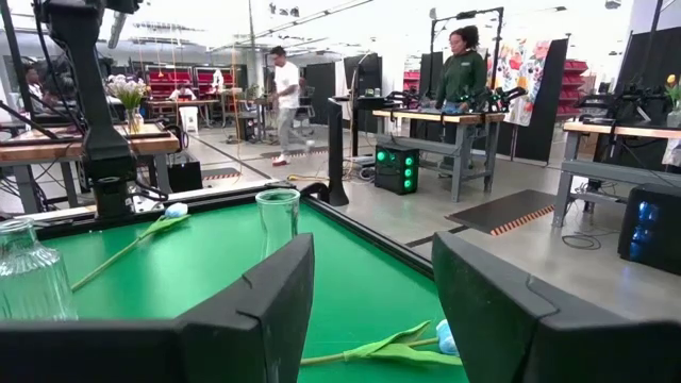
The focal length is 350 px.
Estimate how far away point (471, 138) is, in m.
3.394
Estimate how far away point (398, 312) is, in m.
0.395
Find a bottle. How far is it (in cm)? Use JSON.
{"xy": [278, 217], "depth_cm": 34.6}
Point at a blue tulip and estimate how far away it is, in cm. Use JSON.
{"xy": [442, 339], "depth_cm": 32.2}
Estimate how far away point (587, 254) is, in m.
2.314
